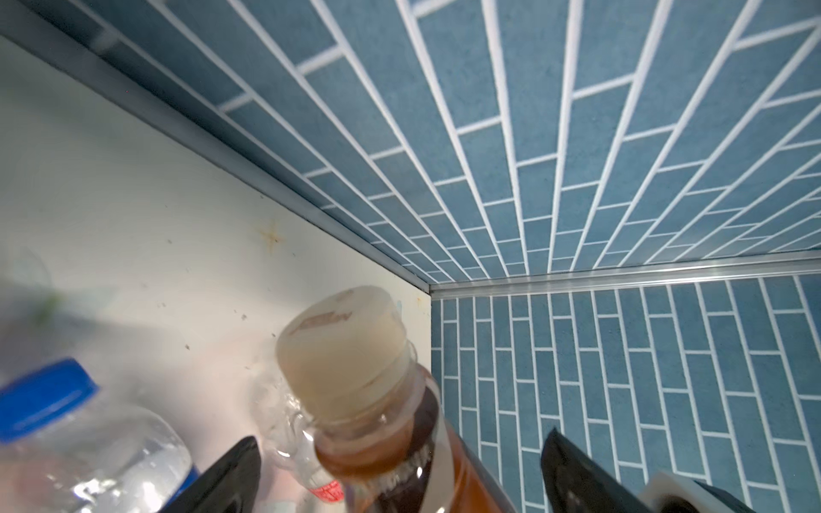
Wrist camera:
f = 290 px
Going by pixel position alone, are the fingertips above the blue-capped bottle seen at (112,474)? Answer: yes
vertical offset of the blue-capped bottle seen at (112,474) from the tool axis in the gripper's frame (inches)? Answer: down 1.8 inches
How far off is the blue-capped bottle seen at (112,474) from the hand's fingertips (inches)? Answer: roughly 5.5 inches
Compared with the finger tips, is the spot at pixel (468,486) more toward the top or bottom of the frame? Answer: bottom
